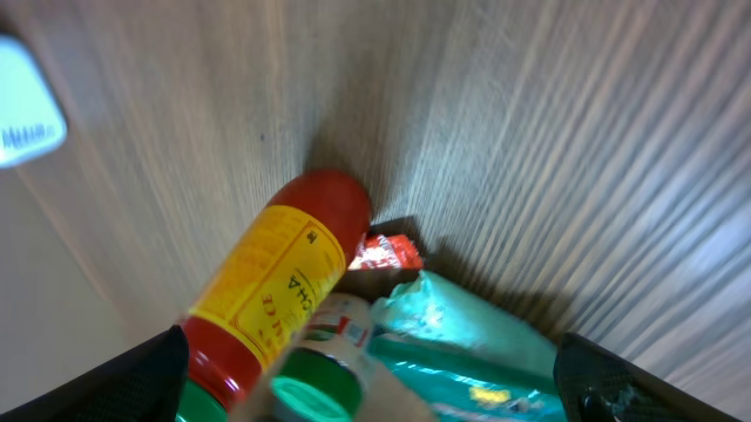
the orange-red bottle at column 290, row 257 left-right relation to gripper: Left
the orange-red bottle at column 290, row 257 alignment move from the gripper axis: Left: 4.0 centimetres / down: 2.7 centimetres
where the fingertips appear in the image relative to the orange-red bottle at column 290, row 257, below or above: Below
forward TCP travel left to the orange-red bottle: 8.8 centimetres
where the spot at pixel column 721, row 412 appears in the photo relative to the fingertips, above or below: Below
